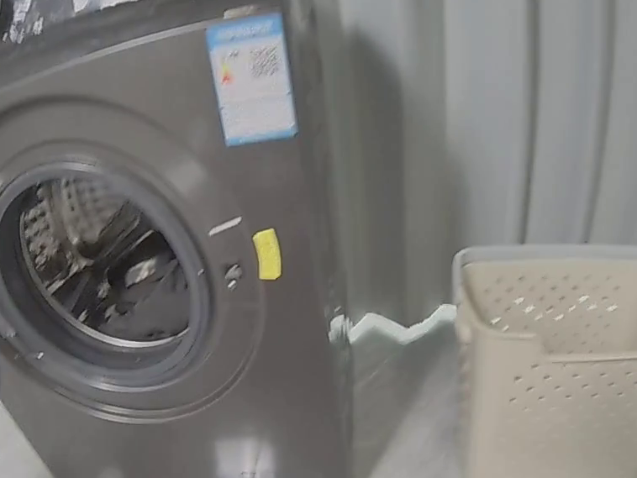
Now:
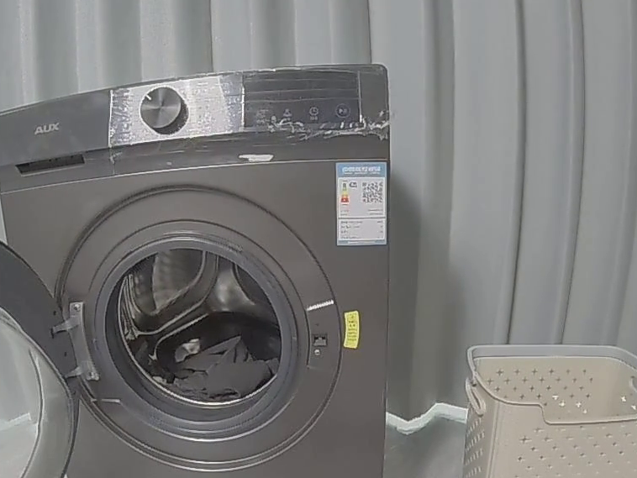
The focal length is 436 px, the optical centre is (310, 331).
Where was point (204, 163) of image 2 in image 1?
[48, 67]
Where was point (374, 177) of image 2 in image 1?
[264, 40]
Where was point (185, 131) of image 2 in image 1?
[14, 32]
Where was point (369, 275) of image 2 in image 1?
[276, 179]
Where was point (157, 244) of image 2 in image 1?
[25, 177]
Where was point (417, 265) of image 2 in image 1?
[401, 146]
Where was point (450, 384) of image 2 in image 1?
[455, 284]
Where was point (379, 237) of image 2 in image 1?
[283, 125]
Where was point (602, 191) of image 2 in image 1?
[635, 50]
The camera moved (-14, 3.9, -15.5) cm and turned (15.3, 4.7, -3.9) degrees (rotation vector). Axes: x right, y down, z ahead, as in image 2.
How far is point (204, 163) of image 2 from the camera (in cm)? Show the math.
Match in image 1: (48, 67)
Lens distortion: too large to triangulate
Estimated depth ≈ 54.7 cm
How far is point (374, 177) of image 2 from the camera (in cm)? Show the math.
Match in image 1: (264, 40)
Lens distortion: too large to triangulate
Estimated depth ≈ 54.8 cm
